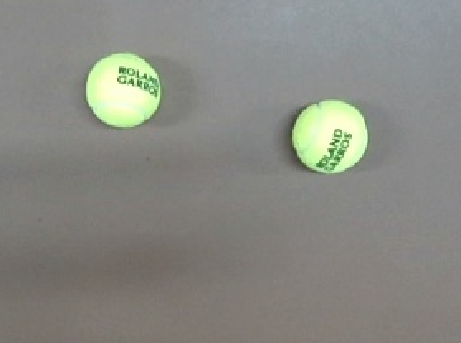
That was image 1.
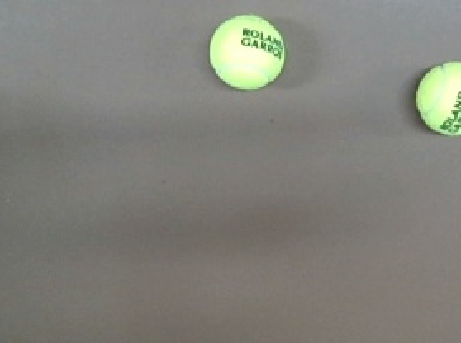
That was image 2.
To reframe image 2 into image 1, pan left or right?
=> right
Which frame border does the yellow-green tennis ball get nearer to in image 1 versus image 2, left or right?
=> left
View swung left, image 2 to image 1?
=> no
